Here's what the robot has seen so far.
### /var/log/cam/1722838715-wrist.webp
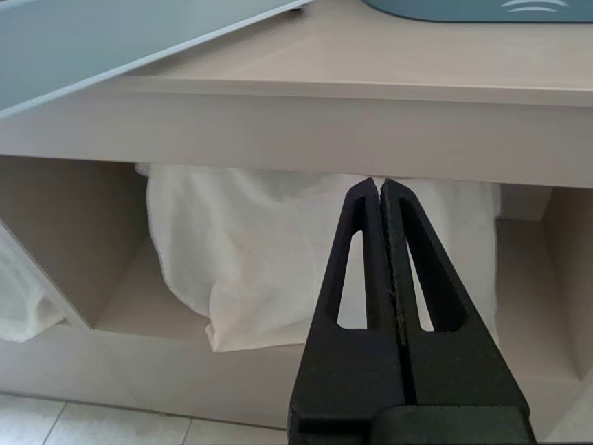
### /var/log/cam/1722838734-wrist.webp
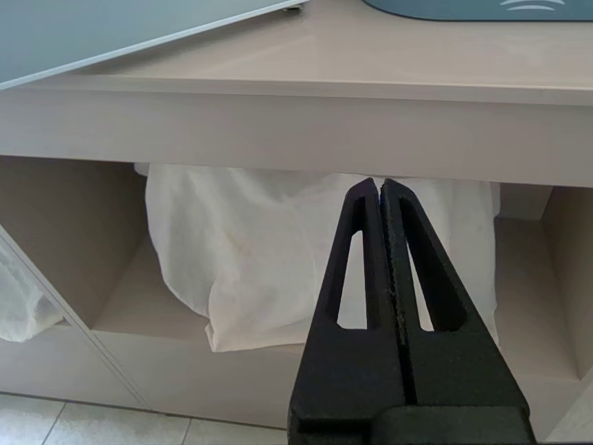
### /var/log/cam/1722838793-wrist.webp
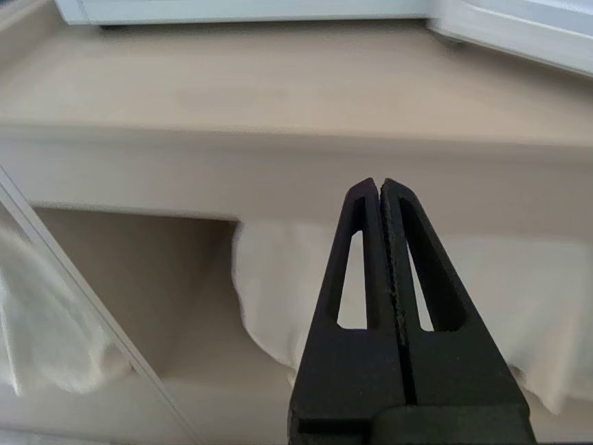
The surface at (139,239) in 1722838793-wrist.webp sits 0.665 m from the camera.
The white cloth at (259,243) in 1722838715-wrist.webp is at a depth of 0.694 m.
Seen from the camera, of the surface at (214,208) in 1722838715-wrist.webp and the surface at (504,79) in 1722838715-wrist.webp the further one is the surface at (214,208) in 1722838715-wrist.webp.
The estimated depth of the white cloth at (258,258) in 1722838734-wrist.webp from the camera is 0.709 m.
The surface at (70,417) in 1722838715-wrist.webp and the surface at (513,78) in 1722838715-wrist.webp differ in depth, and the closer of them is the surface at (513,78) in 1722838715-wrist.webp.
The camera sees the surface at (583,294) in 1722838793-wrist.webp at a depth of 0.509 m.
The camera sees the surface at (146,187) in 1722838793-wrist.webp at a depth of 0.402 m.
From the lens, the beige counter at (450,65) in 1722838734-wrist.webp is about 0.368 m away.
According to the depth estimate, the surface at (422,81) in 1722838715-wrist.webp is 0.357 m from the camera.
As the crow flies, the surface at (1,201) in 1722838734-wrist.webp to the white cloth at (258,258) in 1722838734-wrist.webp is 0.355 m.
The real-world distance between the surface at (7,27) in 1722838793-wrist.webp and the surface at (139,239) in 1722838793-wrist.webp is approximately 0.310 m.
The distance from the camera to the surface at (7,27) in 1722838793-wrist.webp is 0.436 m.
